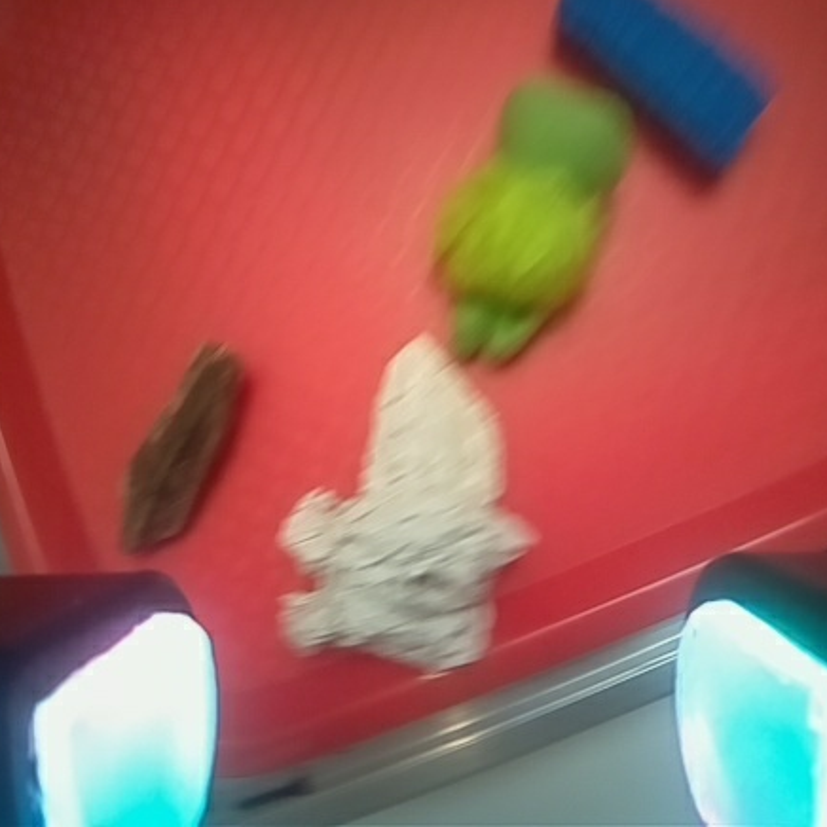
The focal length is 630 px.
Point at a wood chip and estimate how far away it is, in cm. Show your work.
Location: (173, 465)
Edge pixels: (131, 553), (227, 351)
Span in pixels = √((227 - 131)² + (553 - 351)²) = 224 px
Actual span ≈ 8.0 cm
Distance from the camera = focal length × actual span / span in pixels = 630 × 8.0 / 224 = 22.5 cm
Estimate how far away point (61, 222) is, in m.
0.238
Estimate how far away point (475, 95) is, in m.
0.229
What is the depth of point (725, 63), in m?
0.211
